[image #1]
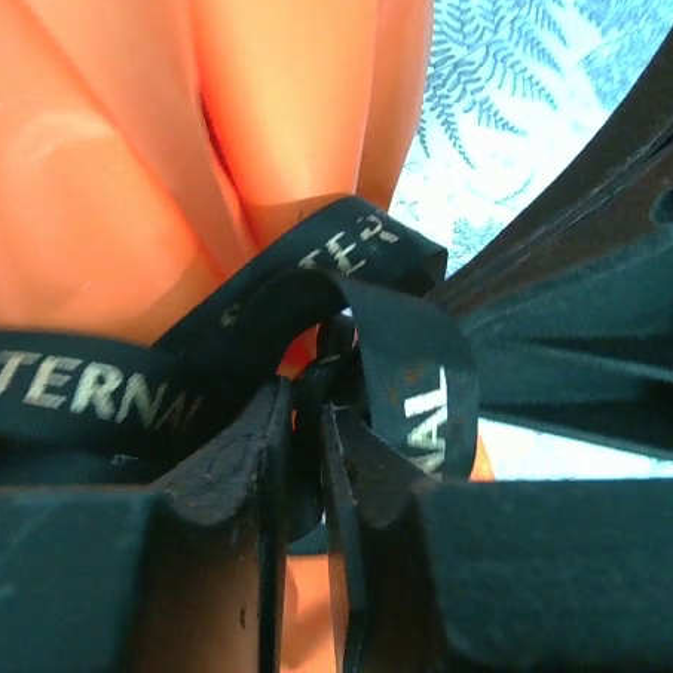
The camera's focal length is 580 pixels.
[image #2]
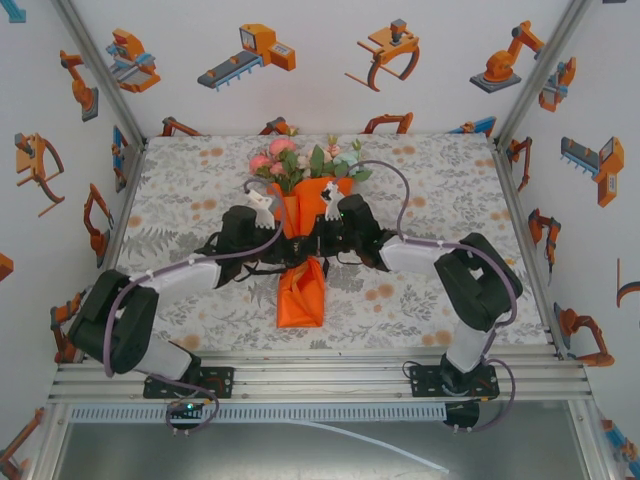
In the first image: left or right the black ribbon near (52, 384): left
